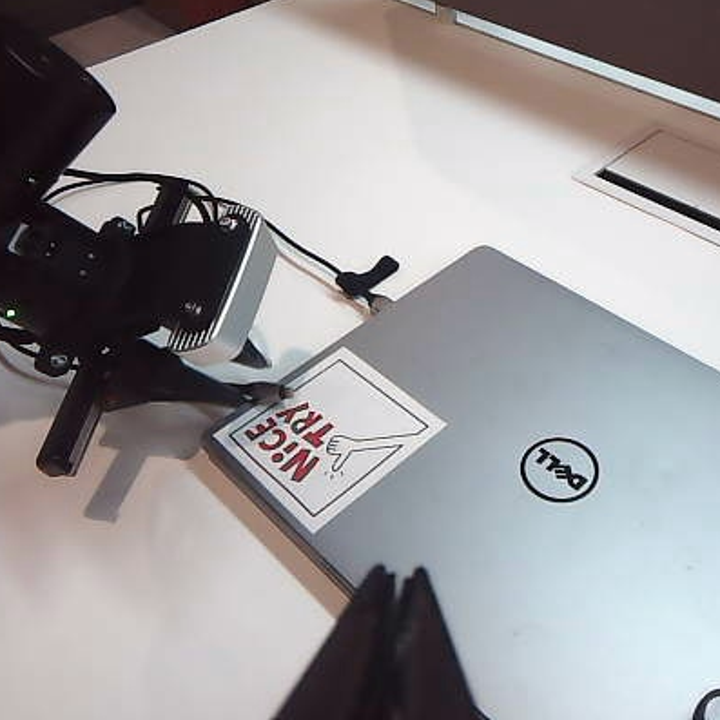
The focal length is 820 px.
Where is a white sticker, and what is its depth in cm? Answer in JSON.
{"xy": [318, 448], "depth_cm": 44.0}
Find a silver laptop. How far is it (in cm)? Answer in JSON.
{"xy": [637, 534], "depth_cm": 39.6}
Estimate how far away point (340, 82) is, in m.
0.807
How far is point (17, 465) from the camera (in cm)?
46.1
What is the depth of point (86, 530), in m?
0.428
